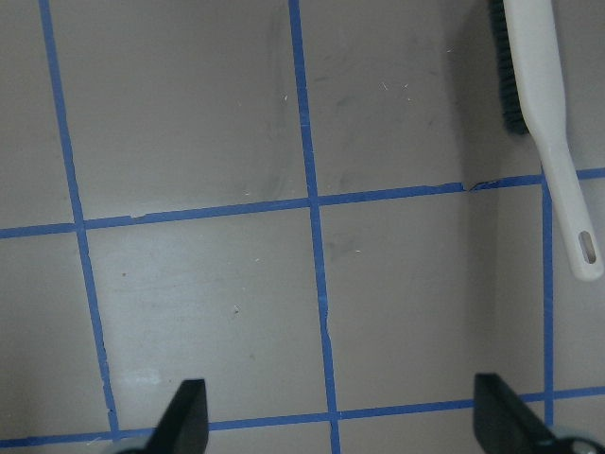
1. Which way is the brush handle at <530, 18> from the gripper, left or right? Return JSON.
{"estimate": "right"}
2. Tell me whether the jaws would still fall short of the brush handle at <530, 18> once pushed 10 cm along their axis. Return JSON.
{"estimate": true}
